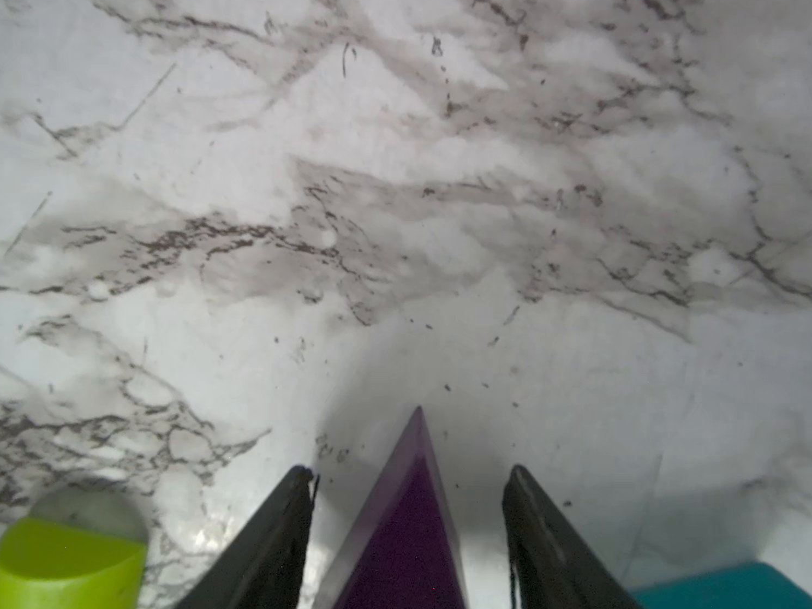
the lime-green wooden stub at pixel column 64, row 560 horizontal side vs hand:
Left.
